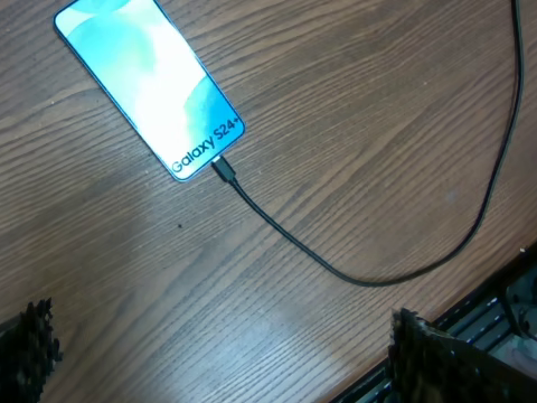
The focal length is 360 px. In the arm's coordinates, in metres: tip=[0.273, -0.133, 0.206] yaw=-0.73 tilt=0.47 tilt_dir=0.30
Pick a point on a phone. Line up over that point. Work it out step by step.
Phone: at (121, 35)
Spot straight below the gripper: (158, 227)
Gap right in the image: about -0.030 m
Gap up in the image: about 0.152 m
Image right, in the arm's axes = (cos(yaw), sin(yaw)) = (cos(-0.73), sin(-0.73)) = (0.745, -0.667)
Image up, in the arm's axes = (-sin(yaw), cos(yaw)) = (0.667, 0.745)
Move = gap right * image right + gap up * image up = -0.030 * (0.745, -0.667) + 0.152 * (0.667, 0.745) = (0.079, 0.133) m
New position = tip + move = (0.273, -0.133) + (0.079, 0.133) = (0.352, 0.000) m
Length of the move = sqrt(0.079^2 + 0.133^2) = 0.155 m
Already lined up (within 0.02 m)? 0.155 >= 0.02, so no
